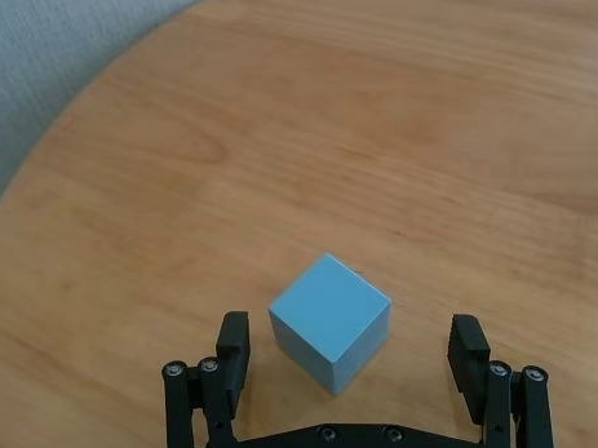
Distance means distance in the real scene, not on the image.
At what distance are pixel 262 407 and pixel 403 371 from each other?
0.171ft

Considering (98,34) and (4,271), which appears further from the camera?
(98,34)

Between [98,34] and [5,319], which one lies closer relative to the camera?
[5,319]

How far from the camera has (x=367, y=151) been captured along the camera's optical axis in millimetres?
254

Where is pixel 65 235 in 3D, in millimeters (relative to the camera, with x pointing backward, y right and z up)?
(-237, -107, -5)

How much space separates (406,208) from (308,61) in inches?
4.94

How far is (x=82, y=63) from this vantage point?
1.132 ft

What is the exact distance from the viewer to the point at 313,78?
0.962ft

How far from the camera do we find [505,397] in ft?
0.446

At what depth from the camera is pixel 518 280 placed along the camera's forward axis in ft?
0.668

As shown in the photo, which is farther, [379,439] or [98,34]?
[98,34]

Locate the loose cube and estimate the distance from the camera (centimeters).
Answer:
(331,318), 16.7 centimeters

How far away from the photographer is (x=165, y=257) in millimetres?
225

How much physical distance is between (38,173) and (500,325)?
231 mm

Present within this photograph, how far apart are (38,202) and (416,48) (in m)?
0.228

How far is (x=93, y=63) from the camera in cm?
35.0

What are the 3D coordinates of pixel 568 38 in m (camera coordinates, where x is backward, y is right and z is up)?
(-0.298, 0.166, 0.114)

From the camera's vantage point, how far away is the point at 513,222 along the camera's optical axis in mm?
221
